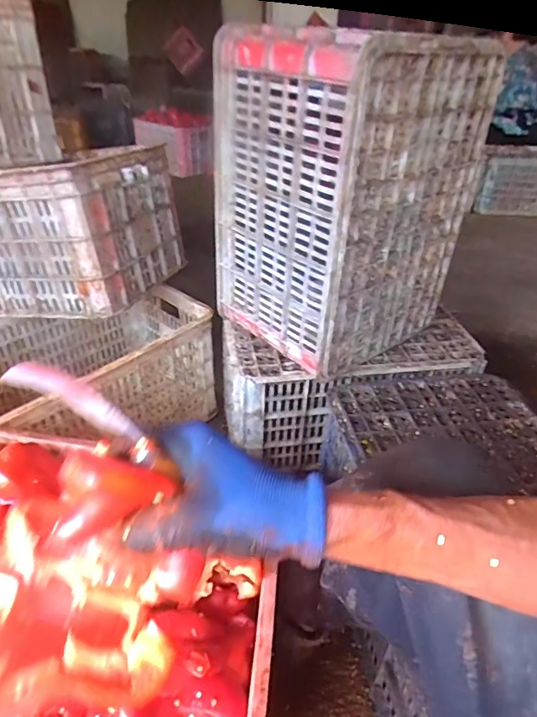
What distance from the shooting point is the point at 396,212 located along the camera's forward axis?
72.9 centimetres

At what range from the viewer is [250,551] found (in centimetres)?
28.2

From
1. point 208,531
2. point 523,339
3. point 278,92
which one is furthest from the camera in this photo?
point 523,339

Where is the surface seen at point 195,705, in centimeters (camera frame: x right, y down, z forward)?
(-6.7, 31.9, 43.3)

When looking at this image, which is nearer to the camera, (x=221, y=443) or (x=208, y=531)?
(x=208, y=531)

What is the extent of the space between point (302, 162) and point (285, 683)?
0.787 metres

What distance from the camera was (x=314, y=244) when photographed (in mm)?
723

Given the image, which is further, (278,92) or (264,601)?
(278,92)

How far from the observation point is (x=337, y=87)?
582 millimetres

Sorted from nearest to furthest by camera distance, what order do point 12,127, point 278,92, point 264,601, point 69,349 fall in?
1. point 264,601
2. point 278,92
3. point 12,127
4. point 69,349

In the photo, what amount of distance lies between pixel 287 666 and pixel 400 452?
513 millimetres

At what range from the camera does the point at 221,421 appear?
120.8cm

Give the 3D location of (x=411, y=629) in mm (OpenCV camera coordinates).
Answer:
(124, 235, 410)

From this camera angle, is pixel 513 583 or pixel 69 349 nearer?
pixel 513 583

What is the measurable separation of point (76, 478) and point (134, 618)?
0.354ft

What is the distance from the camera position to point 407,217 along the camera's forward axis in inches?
29.68

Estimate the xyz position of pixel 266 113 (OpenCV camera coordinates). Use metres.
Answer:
(-0.003, -0.366, 0.706)

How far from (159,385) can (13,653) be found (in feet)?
2.395

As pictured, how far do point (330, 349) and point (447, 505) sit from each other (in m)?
0.491

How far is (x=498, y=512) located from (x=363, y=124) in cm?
46.4

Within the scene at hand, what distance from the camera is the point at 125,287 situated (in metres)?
0.934

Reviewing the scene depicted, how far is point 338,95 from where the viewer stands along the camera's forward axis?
58.8 centimetres

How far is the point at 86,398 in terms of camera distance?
0.278 meters
